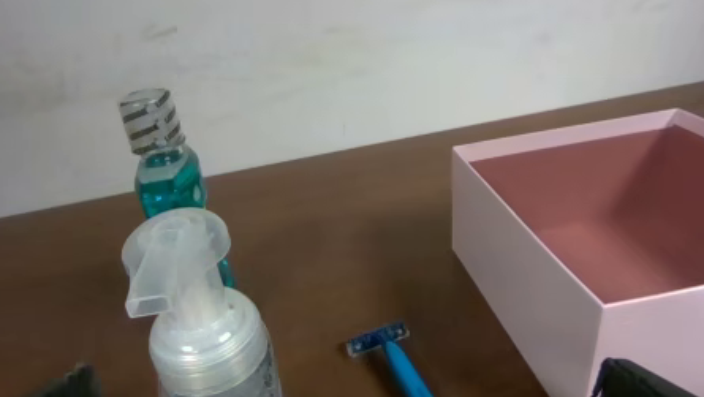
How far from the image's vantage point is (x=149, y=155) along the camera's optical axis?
0.309m

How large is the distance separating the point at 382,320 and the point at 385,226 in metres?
0.127

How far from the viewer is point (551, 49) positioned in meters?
0.651

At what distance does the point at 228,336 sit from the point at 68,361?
262mm

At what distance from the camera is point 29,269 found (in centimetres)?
48.3

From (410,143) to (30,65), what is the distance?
0.423 m

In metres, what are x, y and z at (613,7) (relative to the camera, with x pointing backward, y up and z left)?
(-0.645, 0.241, -0.329)

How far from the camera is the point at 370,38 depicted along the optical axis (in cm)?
59.3

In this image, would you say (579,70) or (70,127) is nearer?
(70,127)

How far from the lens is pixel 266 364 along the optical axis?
18.7 cm

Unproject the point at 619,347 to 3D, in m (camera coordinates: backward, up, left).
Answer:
(-0.235, -0.069, -0.124)

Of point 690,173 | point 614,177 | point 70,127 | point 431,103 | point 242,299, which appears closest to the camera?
point 242,299

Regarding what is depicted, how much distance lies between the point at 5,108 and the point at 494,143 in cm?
49.6

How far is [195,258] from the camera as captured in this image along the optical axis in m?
0.166

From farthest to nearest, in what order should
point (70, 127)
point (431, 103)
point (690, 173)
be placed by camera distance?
1. point (431, 103)
2. point (70, 127)
3. point (690, 173)

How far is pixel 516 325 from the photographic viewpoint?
32.2cm

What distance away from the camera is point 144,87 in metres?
0.560

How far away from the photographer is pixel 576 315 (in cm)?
24.5

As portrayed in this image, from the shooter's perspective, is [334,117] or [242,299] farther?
[334,117]

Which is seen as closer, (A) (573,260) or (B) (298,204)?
(A) (573,260)

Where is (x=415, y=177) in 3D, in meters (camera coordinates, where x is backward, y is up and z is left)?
(-0.558, 0.022, -0.069)

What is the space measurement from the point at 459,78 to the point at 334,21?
0.173m

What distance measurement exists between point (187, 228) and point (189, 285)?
24 mm
